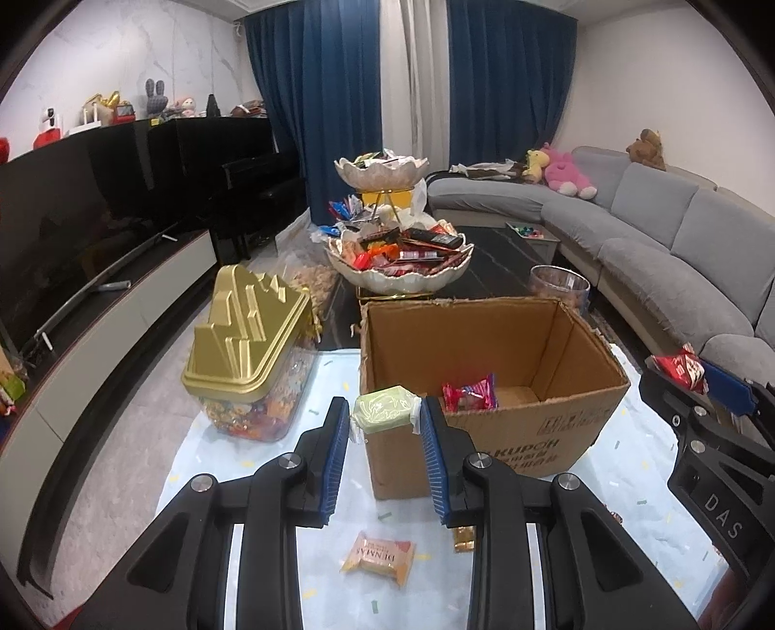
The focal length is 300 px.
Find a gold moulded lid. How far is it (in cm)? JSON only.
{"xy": [256, 318], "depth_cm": 32.4}
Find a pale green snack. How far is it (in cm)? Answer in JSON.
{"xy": [391, 407], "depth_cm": 12.0}
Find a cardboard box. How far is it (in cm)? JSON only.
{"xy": [561, 384], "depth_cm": 31.2}
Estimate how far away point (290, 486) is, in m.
0.070
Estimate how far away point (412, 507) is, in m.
0.268
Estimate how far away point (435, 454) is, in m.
0.085
